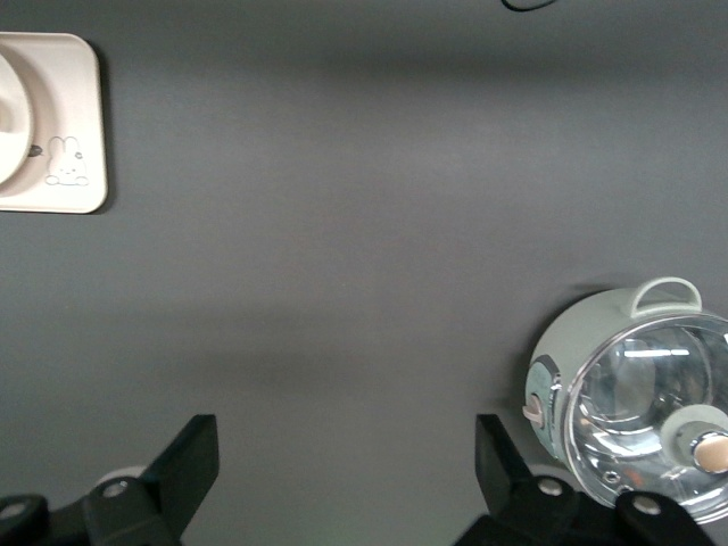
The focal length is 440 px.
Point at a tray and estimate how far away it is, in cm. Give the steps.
Location: (72, 125)
Endpoints: (54, 34), (54, 212)
Apparent size = 212 - 34 = 178 px
Real size ~ 22.3 cm
Distance = focal length * real size / apparent size = 440 * 22.3 / 178 = 55.1 cm
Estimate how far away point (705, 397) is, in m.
0.54
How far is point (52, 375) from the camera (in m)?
0.63
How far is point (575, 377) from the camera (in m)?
0.48
